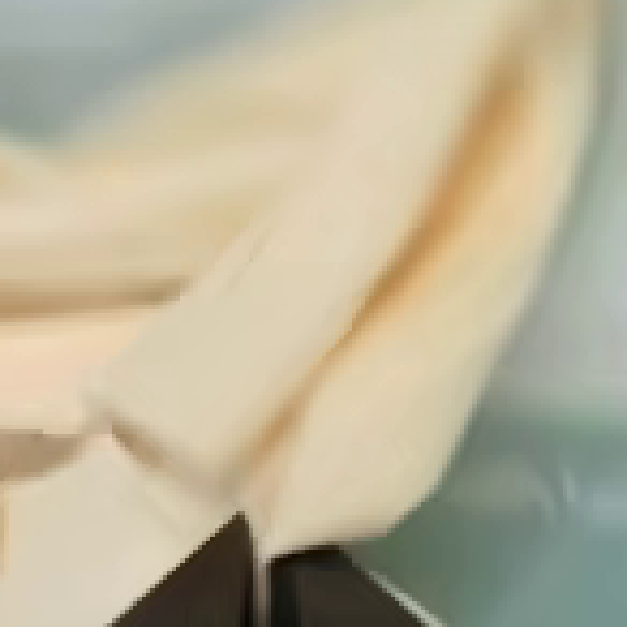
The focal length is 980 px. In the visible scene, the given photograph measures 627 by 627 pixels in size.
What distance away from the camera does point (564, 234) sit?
0.228 metres

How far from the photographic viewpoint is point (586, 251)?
0.750ft

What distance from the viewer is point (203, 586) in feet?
0.498

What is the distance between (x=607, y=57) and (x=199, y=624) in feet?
0.486

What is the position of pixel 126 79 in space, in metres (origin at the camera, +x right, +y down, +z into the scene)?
(-0.049, -0.062, 0.260)

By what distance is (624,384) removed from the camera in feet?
0.755

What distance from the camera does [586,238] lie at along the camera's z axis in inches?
8.98

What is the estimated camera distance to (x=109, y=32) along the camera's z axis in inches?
10.30

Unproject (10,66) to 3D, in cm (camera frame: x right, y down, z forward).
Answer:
(-8.6, -7.0, 27.7)

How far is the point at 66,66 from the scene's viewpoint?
269 millimetres

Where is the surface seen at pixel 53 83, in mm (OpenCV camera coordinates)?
(-72, -64, 271)

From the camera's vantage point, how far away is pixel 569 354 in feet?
0.769

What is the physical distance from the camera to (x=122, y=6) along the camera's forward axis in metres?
0.258
